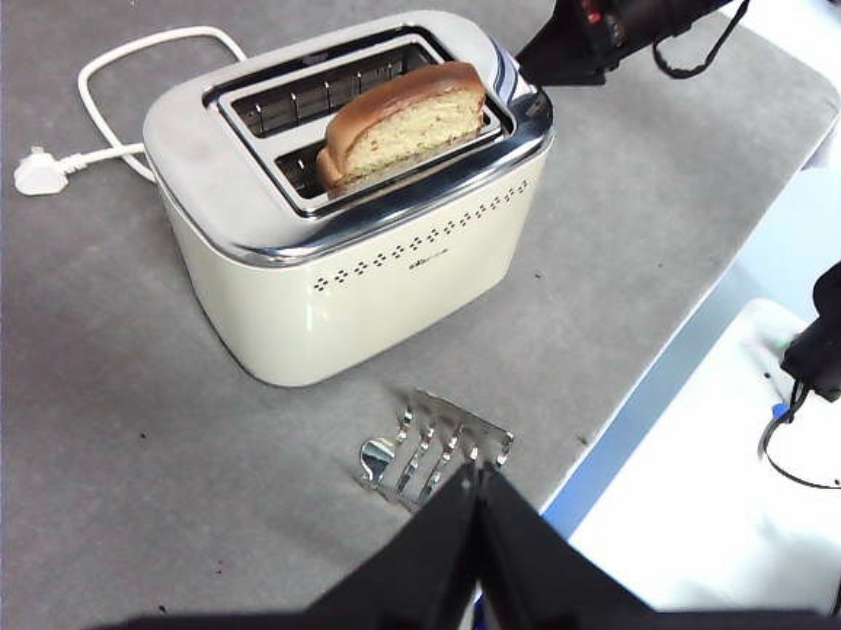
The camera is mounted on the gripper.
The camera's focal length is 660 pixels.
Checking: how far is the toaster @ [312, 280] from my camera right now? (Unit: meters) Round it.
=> Roughly 0.38m.
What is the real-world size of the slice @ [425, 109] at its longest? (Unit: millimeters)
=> Roughly 103mm.
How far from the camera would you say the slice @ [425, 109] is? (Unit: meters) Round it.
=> Roughly 0.38m.
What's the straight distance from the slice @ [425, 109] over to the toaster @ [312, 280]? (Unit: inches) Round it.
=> Roughly 5in.
